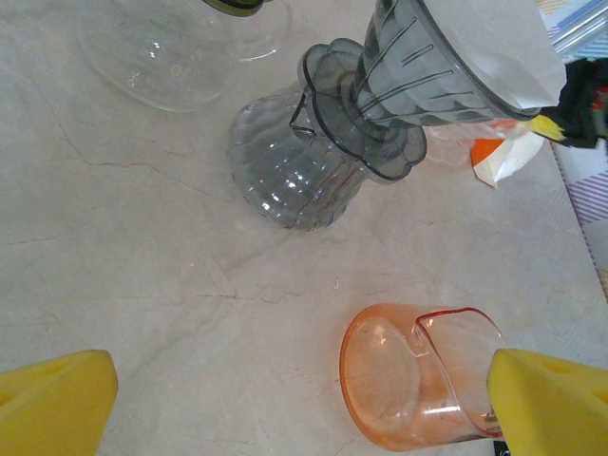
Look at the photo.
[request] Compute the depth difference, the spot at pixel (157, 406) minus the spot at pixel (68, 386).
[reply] around 121 mm
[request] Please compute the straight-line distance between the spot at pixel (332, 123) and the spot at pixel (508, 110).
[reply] around 82 mm
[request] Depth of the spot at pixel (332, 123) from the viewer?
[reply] around 197 mm
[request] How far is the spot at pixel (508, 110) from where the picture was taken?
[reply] around 152 mm
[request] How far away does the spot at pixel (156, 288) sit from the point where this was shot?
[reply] around 217 mm
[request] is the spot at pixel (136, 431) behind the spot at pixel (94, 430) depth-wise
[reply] yes
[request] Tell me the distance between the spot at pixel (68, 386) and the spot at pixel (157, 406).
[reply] around 139 mm
